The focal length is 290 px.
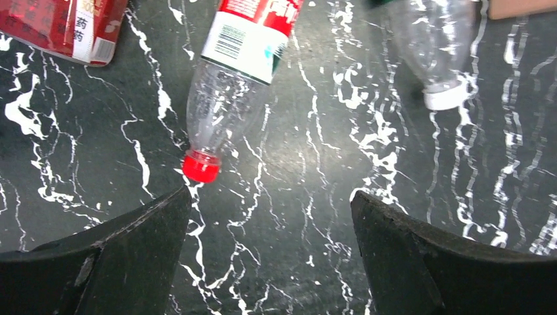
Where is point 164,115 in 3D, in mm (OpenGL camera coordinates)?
(-106, 44, -275)

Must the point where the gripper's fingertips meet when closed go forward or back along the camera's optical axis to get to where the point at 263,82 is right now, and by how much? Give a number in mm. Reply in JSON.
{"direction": "forward", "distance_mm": 76}

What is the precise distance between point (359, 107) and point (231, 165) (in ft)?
0.487

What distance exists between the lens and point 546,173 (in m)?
0.358

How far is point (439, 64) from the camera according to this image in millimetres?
257

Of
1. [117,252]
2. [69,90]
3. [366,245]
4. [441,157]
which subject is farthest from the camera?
[441,157]

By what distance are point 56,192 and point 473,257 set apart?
13.46 inches

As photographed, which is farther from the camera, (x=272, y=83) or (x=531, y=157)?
(x=531, y=157)

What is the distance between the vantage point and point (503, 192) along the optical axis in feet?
1.172

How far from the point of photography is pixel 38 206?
0.927 feet

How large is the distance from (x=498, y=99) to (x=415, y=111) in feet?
0.334

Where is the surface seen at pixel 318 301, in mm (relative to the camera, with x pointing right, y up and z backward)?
(58, -183, -365)

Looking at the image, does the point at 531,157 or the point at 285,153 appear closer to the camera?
the point at 285,153

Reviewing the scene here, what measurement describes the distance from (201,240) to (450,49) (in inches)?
12.24

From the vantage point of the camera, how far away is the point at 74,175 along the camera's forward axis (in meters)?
0.279

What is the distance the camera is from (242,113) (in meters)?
0.232

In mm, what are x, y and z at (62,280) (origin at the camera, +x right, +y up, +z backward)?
(-46, -26, -61)

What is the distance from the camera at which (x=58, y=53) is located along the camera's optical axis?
0.635 feet

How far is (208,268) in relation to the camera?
329 mm

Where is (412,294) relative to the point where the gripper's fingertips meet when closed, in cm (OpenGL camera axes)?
(4.2, -2.0, 6.7)

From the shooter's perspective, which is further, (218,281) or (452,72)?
(218,281)

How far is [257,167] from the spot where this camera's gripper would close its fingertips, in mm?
155

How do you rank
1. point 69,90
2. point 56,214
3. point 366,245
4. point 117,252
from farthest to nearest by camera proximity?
point 56,214 → point 69,90 → point 366,245 → point 117,252

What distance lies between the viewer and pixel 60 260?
0.061 meters

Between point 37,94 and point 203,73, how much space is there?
16.4 cm

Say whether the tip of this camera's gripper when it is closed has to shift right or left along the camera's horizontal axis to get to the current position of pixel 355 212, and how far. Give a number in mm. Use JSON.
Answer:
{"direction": "right", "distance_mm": 42}

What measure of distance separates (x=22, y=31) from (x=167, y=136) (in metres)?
0.129
